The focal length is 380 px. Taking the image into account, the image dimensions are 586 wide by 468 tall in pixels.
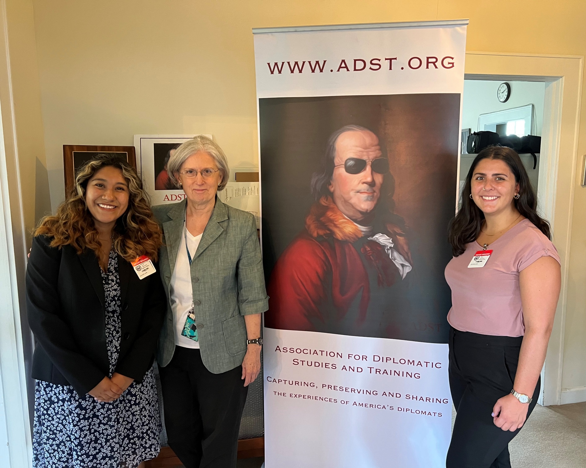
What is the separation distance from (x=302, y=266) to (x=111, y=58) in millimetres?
1631

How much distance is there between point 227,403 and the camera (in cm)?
159

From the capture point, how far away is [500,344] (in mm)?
1296

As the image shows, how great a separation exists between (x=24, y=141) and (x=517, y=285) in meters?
2.24

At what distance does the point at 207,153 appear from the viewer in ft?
5.03

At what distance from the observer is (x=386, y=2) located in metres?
2.20

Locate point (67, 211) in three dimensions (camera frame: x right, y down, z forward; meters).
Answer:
(-0.85, -0.09, 1.41)

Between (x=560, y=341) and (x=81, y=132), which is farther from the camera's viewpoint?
(x=560, y=341)

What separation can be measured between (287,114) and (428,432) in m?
1.62

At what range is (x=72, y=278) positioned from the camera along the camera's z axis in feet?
4.46

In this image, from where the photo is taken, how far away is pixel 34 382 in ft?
5.82

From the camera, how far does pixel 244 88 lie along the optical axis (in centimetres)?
226

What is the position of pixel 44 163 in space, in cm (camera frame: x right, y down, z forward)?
(-140, -40, 211)

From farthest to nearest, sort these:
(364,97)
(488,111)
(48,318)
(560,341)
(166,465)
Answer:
(488,111) → (560,341) → (166,465) → (364,97) → (48,318)

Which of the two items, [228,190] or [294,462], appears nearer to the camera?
[294,462]

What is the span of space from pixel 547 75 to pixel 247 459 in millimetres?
3009

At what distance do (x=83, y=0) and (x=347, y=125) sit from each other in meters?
1.68

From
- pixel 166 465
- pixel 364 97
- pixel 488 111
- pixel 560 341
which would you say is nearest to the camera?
pixel 364 97

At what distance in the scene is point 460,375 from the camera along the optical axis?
142cm

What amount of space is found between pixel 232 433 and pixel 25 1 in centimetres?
238

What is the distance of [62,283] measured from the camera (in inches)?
53.9

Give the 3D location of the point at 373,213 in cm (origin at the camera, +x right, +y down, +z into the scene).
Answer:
(37, -9, 170)

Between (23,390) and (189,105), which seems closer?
(23,390)
